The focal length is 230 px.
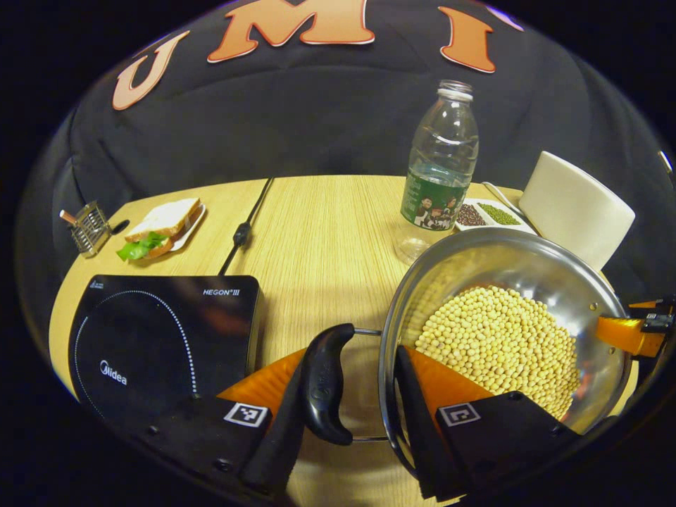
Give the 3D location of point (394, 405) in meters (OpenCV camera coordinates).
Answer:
(0.026, 0.082, 0.081)

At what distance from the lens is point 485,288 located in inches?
7.62

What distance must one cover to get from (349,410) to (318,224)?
0.253 meters

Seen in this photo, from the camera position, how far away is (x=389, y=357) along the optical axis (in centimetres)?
10.6

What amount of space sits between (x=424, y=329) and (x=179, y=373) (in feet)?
0.643

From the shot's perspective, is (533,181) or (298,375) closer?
(298,375)

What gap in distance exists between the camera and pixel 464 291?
0.191 m

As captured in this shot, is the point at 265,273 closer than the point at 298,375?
No

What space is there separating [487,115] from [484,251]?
0.374 m

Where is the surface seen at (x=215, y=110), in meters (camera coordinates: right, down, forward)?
(-0.285, -0.368, 0.353)

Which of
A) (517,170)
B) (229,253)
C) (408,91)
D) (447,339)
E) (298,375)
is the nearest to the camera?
(298,375)

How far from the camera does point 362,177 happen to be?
0.427 meters

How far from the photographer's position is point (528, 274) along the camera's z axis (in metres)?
0.176

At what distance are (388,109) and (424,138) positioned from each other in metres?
0.271

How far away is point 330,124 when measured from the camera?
0.384 m

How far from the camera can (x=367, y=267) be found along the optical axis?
0.242m

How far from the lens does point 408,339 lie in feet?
0.514

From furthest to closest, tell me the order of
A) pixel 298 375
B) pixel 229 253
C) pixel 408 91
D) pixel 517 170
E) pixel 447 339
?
pixel 517 170
pixel 408 91
pixel 229 253
pixel 447 339
pixel 298 375

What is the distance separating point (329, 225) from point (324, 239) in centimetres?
3.2

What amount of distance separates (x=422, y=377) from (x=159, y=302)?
0.689 ft

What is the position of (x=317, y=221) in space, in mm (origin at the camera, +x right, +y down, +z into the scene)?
(-28, -51, 310)

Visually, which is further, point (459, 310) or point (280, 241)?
point (280, 241)

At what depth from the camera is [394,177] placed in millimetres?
432
